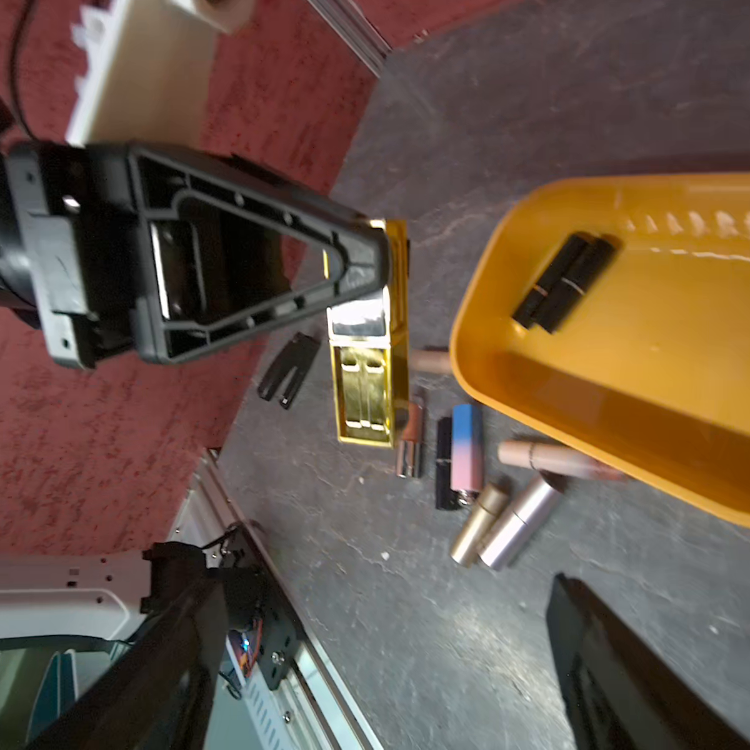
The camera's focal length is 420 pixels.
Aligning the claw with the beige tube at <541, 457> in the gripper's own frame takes 12 cm to the right and 11 cm down.
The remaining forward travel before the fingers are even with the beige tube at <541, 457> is 19 cm.
